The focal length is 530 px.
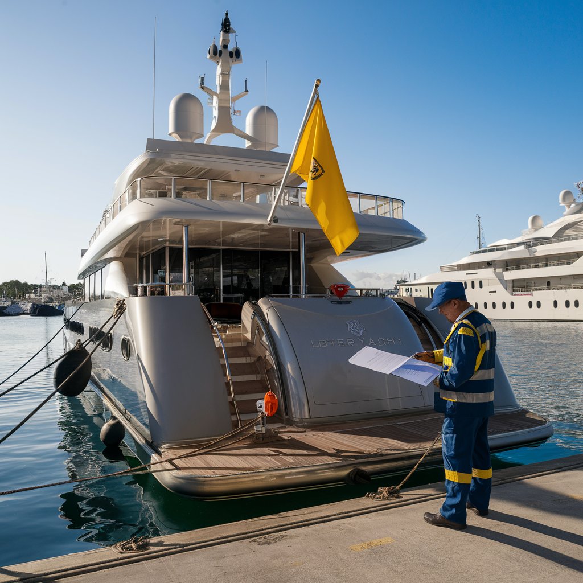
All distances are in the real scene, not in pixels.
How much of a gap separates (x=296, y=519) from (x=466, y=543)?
1378 millimetres

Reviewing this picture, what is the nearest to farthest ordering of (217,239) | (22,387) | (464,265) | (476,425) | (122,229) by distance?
(476,425), (122,229), (217,239), (22,387), (464,265)

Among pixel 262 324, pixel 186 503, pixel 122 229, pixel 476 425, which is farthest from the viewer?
pixel 122 229

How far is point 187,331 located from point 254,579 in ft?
14.3

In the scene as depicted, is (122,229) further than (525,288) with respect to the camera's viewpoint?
No

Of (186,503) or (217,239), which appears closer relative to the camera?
(186,503)

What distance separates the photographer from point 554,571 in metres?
3.45

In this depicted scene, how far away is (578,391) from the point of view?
14961 millimetres

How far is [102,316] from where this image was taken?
38.7ft

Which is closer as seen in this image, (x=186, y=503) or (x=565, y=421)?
(x=186, y=503)

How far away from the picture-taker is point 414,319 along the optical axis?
1036 cm

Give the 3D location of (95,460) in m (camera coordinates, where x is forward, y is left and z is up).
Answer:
(8.95, 3.33, -2.88)

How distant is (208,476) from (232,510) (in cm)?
90

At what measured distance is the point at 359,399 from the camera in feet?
25.6

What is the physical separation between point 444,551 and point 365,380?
13.6 feet

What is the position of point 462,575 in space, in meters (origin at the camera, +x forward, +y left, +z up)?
(3.45, -1.12, -1.86)

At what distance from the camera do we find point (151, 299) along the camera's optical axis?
7551 millimetres

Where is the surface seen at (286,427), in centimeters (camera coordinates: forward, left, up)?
(736, 8, -190)

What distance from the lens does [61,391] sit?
8992mm

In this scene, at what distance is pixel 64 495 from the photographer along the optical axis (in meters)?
7.05

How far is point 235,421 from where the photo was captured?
7.34m

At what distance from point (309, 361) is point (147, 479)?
9.27ft

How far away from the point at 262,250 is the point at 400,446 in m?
8.38
